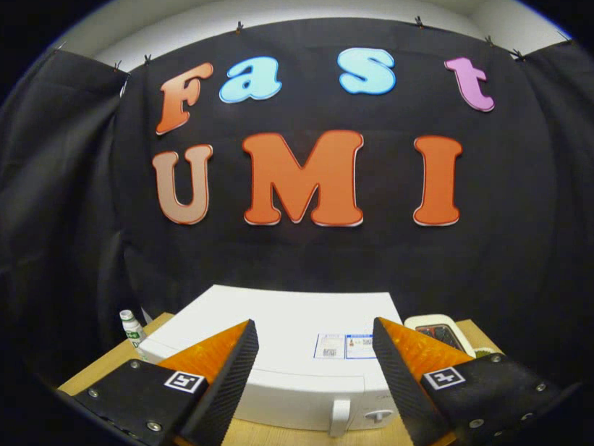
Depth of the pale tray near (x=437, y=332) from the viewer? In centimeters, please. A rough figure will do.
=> 38
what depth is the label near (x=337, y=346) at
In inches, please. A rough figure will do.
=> 11
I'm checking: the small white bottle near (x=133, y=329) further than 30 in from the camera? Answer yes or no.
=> no
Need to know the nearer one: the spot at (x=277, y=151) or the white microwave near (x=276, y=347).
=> white microwave near (x=276, y=347)
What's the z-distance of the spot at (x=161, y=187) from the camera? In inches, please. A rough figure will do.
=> 31
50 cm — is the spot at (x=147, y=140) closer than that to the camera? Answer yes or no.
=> no
